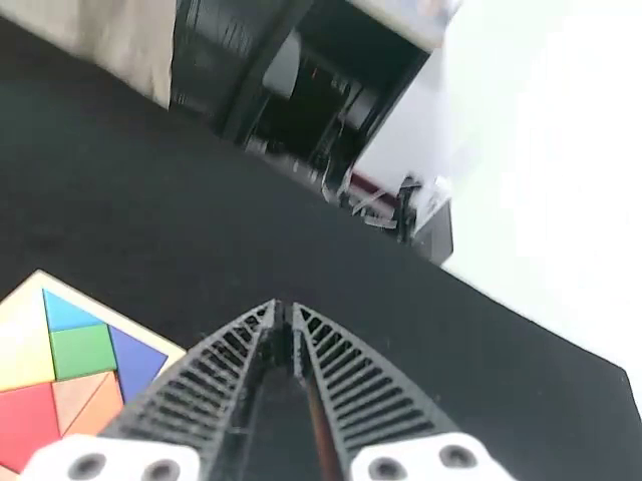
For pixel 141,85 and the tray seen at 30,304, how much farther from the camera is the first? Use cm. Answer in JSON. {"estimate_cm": 34.0}
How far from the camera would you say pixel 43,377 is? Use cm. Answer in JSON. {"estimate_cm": 28.1}
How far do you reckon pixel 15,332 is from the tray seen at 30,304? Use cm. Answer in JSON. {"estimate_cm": 2.2}
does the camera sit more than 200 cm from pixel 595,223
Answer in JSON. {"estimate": false}
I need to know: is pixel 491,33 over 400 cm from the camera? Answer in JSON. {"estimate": false}
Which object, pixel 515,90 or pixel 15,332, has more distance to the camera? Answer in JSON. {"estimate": "pixel 515,90"}
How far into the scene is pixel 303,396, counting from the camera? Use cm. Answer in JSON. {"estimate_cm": 35.4}
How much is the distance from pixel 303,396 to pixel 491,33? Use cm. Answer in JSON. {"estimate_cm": 189.2}
